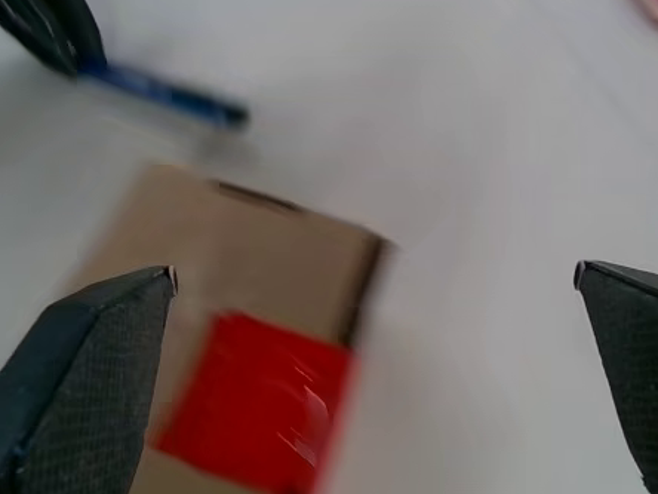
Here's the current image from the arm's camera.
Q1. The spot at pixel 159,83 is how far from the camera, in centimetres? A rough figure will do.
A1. 29

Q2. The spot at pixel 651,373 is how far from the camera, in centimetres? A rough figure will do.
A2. 8

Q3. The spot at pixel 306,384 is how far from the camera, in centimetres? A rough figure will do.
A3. 17

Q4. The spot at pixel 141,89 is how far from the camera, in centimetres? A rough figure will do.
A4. 29

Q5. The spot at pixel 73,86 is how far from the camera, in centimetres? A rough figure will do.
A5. 30

